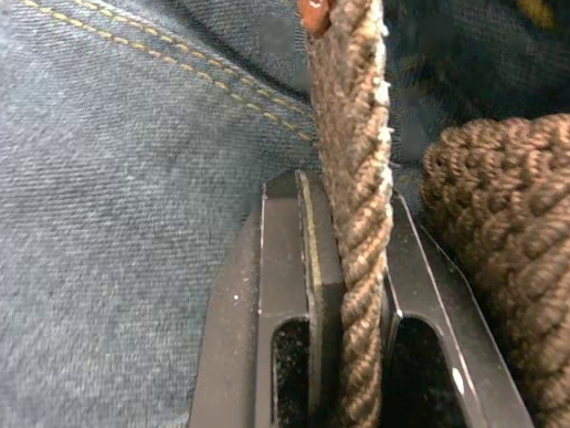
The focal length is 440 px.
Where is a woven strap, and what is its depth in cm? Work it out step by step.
Pixel: (512, 187)
Edge pixels: (535, 121), (535, 420)
Size in the image = 420 − 121 = 299 px
Real size ≈ 4.1 cm
Depth = focal length × real size / size in the image = 440 × 4.1 / 299 = 6.0 cm
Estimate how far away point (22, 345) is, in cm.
7.6
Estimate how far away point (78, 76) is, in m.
0.099
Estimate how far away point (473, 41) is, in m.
0.085
